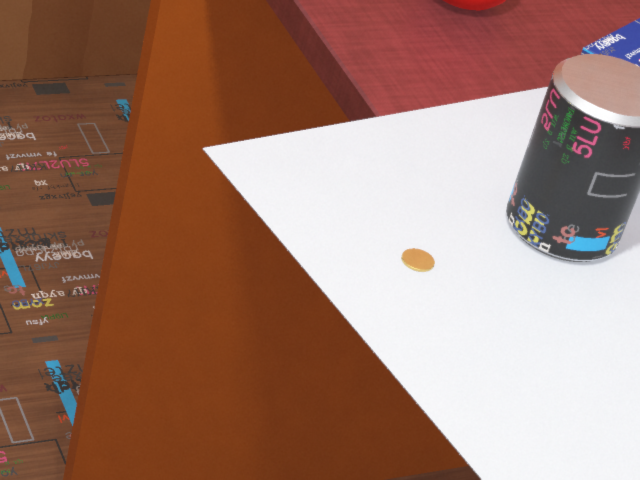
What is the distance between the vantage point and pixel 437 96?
1.22m

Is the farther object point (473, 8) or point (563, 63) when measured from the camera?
point (473, 8)

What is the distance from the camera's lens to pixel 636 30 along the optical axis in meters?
1.25

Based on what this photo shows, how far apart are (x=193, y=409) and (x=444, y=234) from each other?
2.607ft

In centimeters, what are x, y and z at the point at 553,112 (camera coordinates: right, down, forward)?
(13.8, -7.6, 105.8)

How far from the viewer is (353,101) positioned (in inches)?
47.95

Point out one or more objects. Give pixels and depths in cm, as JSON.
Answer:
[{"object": "can", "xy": [581, 161], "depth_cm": 105.5}]

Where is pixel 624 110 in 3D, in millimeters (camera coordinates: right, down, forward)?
(178, -76, 1041)

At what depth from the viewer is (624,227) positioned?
1.10 m

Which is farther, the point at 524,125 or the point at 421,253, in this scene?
the point at 524,125

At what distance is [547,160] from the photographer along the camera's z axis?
1.07 m

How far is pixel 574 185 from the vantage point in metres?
1.06

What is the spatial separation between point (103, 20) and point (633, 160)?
1.57 metres

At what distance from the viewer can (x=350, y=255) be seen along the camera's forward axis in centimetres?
105.8

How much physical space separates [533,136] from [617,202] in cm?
6.5

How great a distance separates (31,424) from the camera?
2.00 metres

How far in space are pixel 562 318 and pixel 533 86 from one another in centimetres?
25.9

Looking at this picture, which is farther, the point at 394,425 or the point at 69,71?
the point at 69,71
